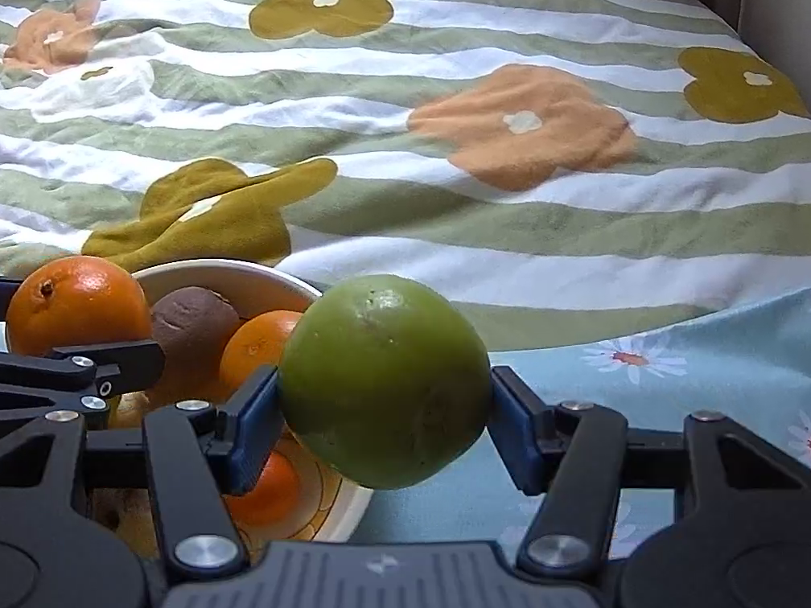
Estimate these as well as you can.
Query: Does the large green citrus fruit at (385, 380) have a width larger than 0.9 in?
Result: Yes.
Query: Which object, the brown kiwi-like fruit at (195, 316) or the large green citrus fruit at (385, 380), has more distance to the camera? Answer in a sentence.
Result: Of the brown kiwi-like fruit at (195, 316) and the large green citrus fruit at (385, 380), the one with the larger depth is the brown kiwi-like fruit.
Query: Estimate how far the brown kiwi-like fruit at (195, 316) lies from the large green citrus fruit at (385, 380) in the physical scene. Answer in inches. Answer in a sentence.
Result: In the real scene, the large green citrus fruit at (385, 380) and the brown kiwi-like fruit at (195, 316) are separated by 7.6 in, point to point.
